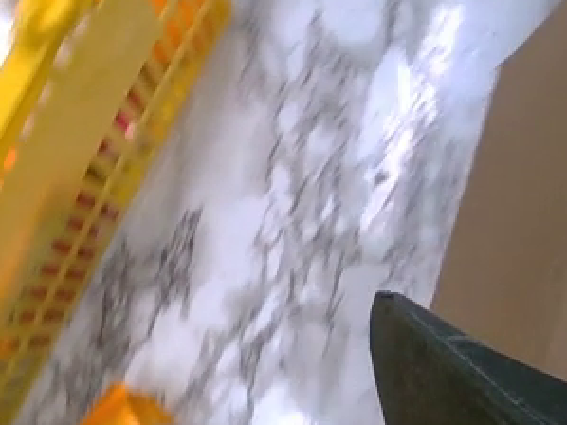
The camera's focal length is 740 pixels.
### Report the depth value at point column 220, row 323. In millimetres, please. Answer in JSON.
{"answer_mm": 476}

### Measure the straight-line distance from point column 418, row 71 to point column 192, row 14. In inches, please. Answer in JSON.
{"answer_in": 6.0}

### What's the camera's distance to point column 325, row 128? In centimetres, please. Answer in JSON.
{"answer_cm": 49.1}

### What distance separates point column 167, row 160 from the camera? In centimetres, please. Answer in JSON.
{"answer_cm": 50.1}

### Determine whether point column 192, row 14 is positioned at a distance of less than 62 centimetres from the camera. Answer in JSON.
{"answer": true}

